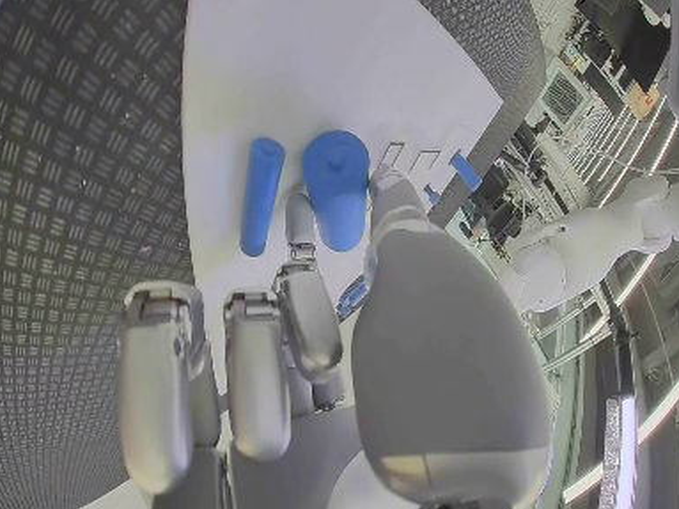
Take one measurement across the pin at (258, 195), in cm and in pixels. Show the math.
Physical size ≈ 4.9 cm
Endpoints: (247, 254), (270, 139)
Size in the image = √((270 - 247)² + (254 - 139)²) = 117 px
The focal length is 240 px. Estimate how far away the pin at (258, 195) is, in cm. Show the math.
Distance from the camera = focal length · physical size / size in the image = 240 · 4.9 / 117 = 10.1 cm
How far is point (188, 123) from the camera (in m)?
0.069
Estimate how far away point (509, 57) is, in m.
0.200
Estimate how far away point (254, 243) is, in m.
0.115
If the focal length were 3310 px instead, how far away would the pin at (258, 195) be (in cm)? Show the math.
Distance from the camera = focal length · physical size / size in the image = 3310 · 4.9 / 117 = 138.6 cm
